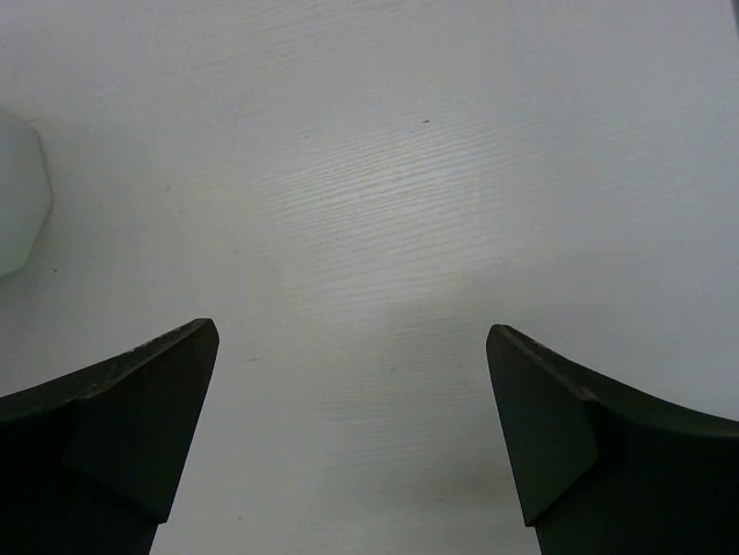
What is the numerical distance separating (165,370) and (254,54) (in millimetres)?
298

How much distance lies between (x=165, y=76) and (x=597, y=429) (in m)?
0.390

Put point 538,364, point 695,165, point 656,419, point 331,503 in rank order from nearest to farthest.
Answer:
point 656,419
point 538,364
point 695,165
point 331,503

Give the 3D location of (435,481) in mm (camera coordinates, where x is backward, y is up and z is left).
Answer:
(-305, -134, -45)

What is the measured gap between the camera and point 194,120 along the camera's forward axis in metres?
0.348

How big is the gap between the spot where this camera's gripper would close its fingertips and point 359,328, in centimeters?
16.9

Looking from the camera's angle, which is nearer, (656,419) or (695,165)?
(656,419)

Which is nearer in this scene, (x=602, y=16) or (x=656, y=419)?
(x=656, y=419)

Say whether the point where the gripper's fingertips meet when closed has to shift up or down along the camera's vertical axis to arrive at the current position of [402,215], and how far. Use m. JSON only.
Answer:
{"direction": "up", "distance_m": 0.064}

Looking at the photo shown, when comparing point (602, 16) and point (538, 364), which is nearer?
point (538, 364)

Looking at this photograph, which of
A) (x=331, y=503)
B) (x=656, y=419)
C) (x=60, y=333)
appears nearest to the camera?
(x=656, y=419)

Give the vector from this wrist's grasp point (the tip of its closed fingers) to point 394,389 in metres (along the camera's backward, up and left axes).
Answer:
(-0.163, -0.055, -0.023)

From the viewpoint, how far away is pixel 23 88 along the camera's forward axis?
383 millimetres

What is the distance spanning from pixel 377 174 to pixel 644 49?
0.186 metres

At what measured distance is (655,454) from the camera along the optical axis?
0.062 m

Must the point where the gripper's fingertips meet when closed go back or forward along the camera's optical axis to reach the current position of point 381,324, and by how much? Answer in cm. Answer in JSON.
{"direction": "forward", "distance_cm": 16.5}

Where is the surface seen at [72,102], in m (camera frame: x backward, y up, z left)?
(-0.372, 0.152, 0.248)

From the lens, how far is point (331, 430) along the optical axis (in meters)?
0.321

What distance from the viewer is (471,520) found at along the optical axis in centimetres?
30.0

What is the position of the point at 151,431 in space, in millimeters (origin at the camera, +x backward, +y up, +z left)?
(-108, -36, 53)

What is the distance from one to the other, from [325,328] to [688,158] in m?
0.257

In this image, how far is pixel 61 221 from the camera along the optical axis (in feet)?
1.223

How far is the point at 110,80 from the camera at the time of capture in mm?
365

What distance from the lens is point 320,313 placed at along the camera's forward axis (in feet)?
1.062

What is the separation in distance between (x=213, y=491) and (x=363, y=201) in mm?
245

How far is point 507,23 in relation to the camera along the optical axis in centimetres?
29.9

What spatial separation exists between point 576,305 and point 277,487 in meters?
0.245
